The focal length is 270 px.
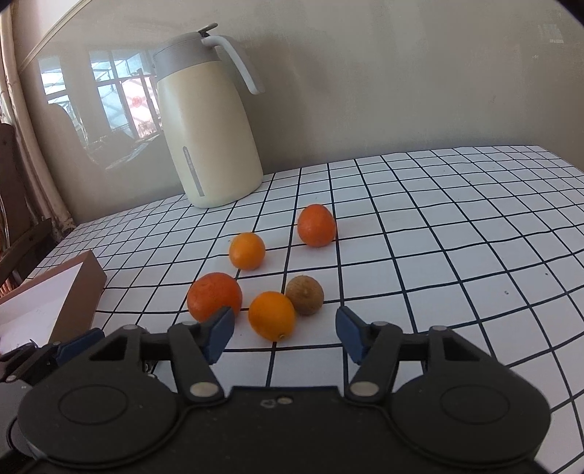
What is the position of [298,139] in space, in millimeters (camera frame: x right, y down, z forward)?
(21, -190, 453)

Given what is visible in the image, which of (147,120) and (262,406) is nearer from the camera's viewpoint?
(262,406)

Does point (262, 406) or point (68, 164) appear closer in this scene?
point (262, 406)

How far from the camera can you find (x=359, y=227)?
0.264m

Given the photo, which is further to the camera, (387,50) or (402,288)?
(387,50)

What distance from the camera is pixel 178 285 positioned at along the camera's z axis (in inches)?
10.10

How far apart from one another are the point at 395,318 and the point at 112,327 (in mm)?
252

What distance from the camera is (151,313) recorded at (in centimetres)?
22.9

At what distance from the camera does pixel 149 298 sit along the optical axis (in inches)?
9.81

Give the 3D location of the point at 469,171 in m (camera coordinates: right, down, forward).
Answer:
(0.260, -0.108, 0.312)

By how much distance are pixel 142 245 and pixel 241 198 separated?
162 millimetres

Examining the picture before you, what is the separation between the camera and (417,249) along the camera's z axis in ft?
0.708

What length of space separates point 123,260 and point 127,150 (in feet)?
0.990

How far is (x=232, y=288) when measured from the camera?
190mm

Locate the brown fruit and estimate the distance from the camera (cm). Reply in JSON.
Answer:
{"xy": [305, 294], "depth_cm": 17.9}

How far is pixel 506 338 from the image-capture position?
0.122 meters

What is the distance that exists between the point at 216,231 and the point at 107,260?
18.7cm

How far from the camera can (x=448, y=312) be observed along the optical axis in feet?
0.511
